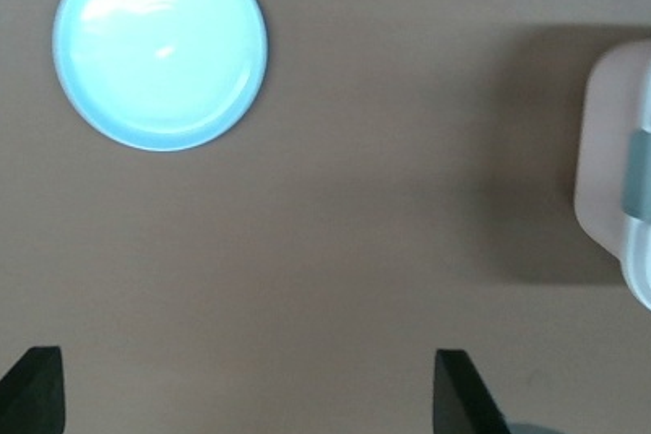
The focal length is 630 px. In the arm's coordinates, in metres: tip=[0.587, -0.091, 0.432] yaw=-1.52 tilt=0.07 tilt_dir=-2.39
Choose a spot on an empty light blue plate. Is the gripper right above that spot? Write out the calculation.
Empty light blue plate: pixel (161, 46)
Going straight down, the gripper lands at: (255, 147)
Error right in the image ≈ -0.082 m
Error up in the image ≈ 0.095 m
Image right, in the arm's axes = (cos(yaw), sin(yaw)) = (cos(-1.52), sin(-1.52)) = (0.051, -0.999)
Image up, in the arm's axes = (-sin(yaw), cos(yaw)) = (0.999, 0.051)
Move = error right × image right + error up × image up = -0.082 × (0.051, -0.999) + 0.095 × (0.999, 0.051) = (0.091, 0.087) m
Target = tip + move = (0.587, -0.091) + (0.091, 0.087) = (0.678, -0.004) m
Distance to move = √(0.091² + 0.087²) = 0.126 m
Lined up (within 0.02 m)? 0.126 ≥ 0.02, so no
